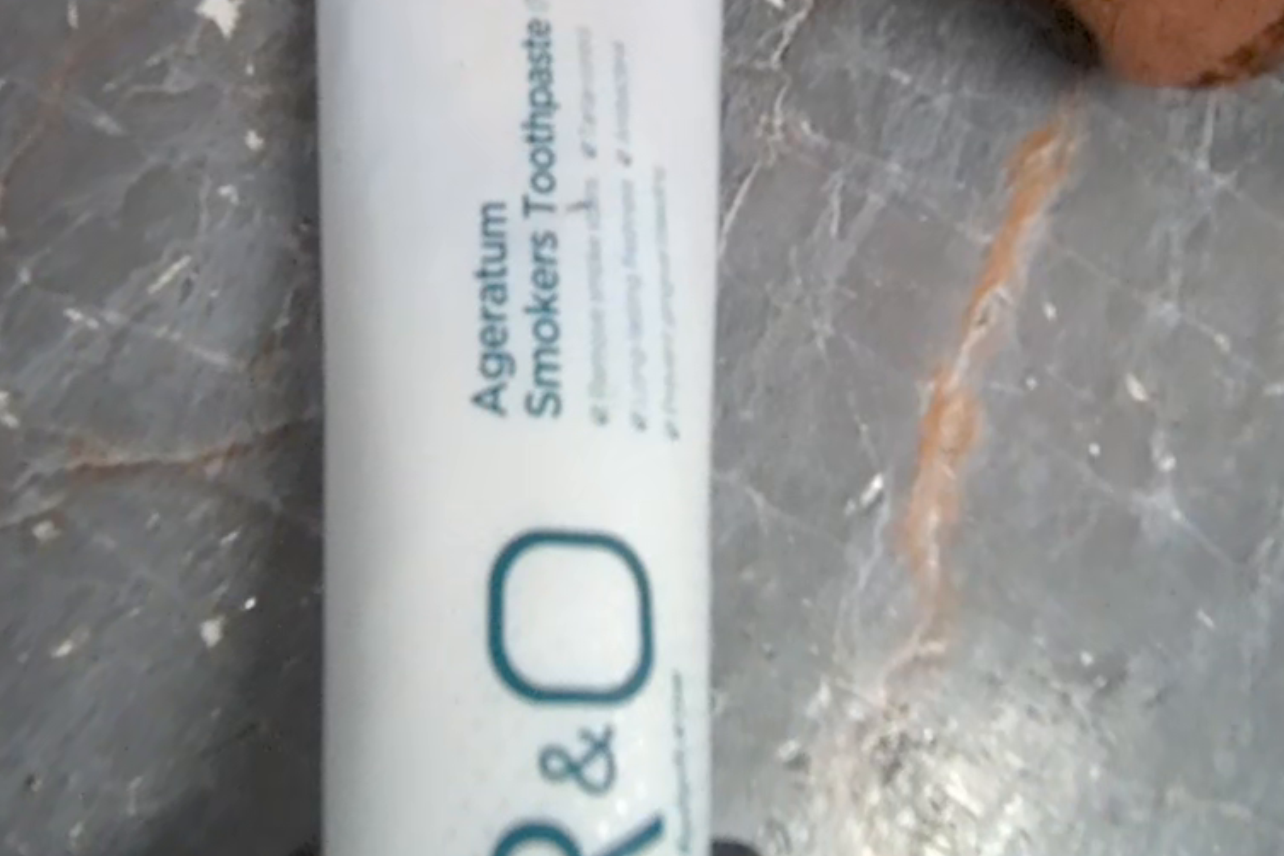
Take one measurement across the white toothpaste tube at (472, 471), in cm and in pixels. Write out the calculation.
True size ≈ 3.1 cm
Endpoints: (325, 470), (707, 473)
Apparent size = √((707 - 325)² + (473 - 470)²) = 382 px
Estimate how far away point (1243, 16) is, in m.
0.120
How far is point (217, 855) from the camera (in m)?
0.098
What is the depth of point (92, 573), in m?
0.102
